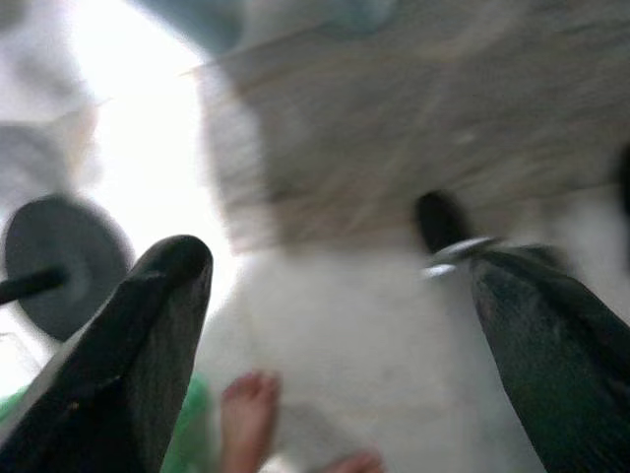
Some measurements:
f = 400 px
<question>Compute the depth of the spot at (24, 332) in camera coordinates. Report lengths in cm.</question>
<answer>86.6 cm.</answer>
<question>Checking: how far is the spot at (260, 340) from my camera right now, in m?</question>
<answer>0.716 m.</answer>
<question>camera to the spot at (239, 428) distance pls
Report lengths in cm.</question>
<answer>75.2 cm.</answer>
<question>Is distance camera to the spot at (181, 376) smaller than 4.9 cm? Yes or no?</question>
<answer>No.</answer>
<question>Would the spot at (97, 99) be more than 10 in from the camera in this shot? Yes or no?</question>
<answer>Yes.</answer>
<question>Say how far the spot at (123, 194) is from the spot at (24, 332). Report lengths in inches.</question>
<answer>17.3 in.</answer>
